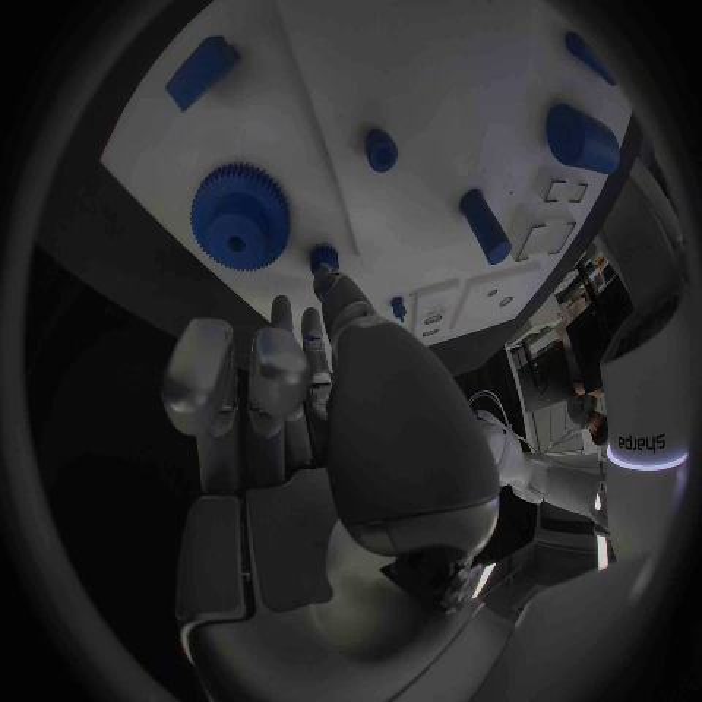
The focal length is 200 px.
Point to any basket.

No basket in view, so I can't say.

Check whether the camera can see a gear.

Yes

